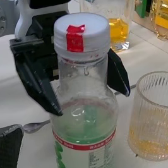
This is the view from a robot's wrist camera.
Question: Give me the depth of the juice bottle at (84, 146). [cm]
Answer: 21.4cm

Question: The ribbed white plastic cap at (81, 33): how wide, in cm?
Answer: 3.7cm

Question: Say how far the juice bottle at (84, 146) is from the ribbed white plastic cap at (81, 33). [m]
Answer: 0.098m

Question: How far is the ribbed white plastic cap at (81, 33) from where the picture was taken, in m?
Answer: 0.156m

